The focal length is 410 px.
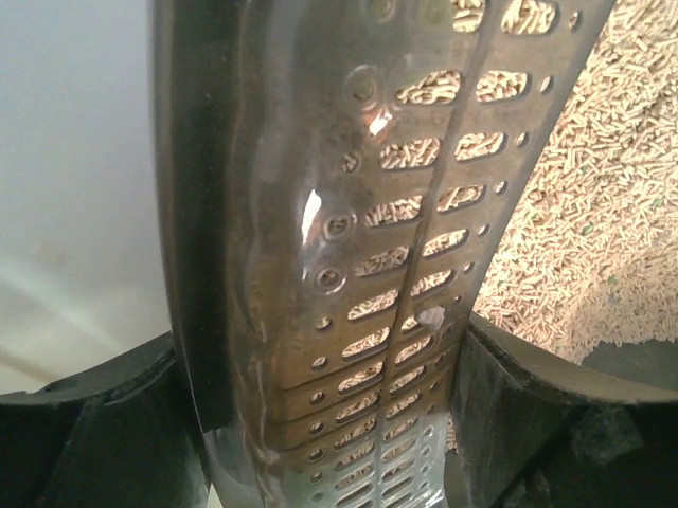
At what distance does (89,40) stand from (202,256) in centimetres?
7.2

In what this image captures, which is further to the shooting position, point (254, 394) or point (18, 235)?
point (18, 235)

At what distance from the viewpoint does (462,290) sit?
8.9 centimetres

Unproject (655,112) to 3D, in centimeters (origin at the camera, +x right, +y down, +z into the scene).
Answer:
(11.4, -5.2, 14.9)

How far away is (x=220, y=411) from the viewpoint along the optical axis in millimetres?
88

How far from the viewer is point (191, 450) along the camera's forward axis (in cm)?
10.2

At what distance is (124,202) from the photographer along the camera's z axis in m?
0.122

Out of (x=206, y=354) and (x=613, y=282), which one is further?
(x=613, y=282)

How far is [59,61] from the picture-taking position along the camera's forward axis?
3.89 inches

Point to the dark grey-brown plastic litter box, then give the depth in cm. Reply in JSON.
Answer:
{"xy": [360, 266], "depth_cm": 7.1}

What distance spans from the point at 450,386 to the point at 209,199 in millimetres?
82

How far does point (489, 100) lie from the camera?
0.065 m

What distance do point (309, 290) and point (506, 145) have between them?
4.3cm

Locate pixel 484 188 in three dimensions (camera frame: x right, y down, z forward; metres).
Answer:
(0.026, -0.012, 0.075)

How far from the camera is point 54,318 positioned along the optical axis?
0.133 metres

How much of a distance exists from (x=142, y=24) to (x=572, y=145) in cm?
14.1

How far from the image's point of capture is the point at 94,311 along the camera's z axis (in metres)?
0.137

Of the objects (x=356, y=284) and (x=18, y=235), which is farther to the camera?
(x=18, y=235)
